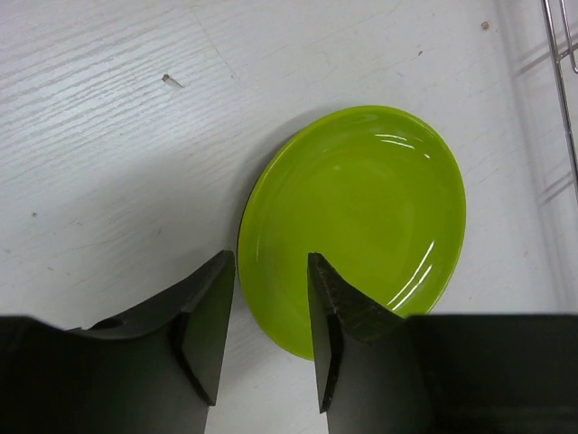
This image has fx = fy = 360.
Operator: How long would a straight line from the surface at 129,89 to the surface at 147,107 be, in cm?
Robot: 1.1 cm
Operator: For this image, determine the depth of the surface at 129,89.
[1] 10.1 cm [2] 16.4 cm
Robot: 2
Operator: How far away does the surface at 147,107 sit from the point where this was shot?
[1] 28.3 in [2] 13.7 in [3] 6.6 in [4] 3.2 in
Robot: 3
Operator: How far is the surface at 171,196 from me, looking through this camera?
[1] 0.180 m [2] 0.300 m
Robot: 1
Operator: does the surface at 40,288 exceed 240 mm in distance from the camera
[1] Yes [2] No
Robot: 2
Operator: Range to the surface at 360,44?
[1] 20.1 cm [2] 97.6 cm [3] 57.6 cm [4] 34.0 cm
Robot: 1
